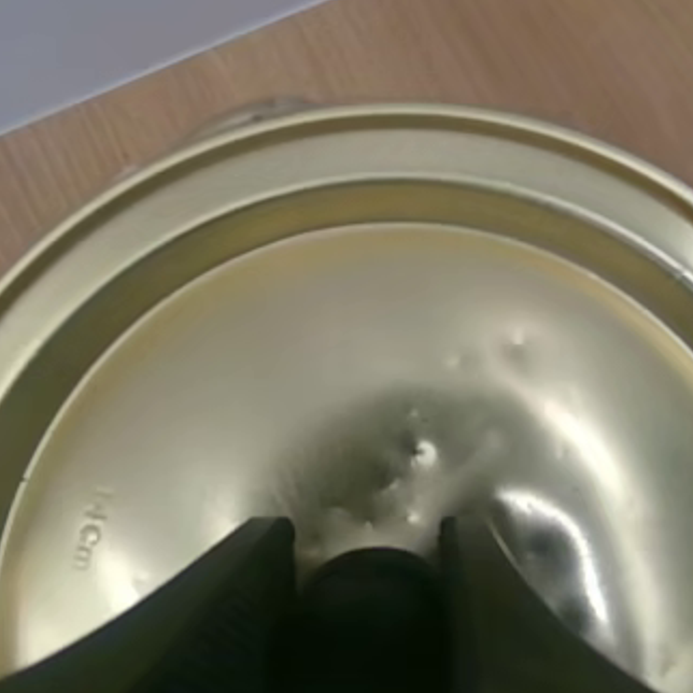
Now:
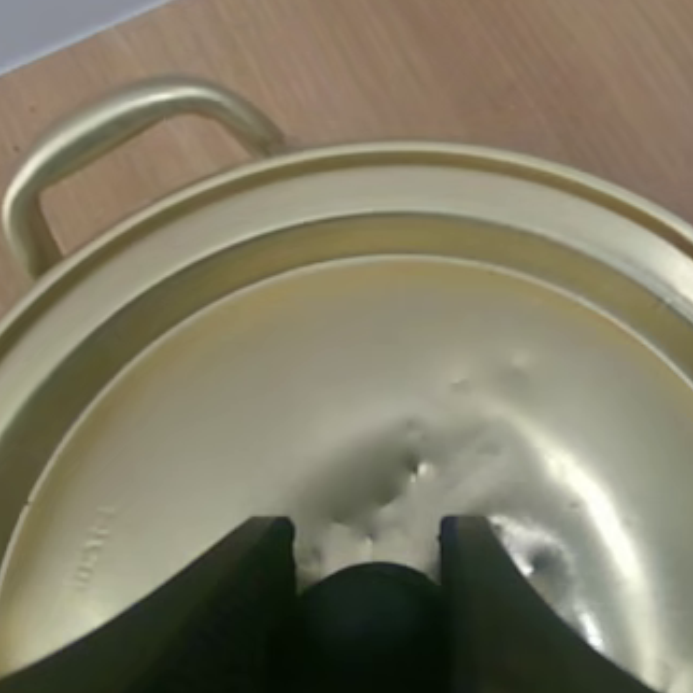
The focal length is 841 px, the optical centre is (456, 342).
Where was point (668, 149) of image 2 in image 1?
out of view
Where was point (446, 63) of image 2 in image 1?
[509, 89]
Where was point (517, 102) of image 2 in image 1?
[572, 125]
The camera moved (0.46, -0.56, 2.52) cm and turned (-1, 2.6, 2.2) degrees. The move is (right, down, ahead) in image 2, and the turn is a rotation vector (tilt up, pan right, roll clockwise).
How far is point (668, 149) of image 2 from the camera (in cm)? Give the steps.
Match in image 1: out of view, so can't triangulate
Estimated depth ≈ 23.7 cm
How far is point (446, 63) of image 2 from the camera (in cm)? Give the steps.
Match in image 1: (509, 89)
Lens distortion: small
Without the rotation = (509, 89) rotated by (1, -2.6, -2.2) degrees = (461, 72)
Parallax in x = 461 − 446 = 15 px
Pixels from centre = 461 − 456 = 5 px
Depth = (focal length × move right − pixels from centre × move ahead) ÷ parallax = (841 × 0.46 − 5 × 2.52) ÷ 15 = (386.86 − 12.6) ÷ 15 = 374.26 ÷ 15 = 25.0 cm
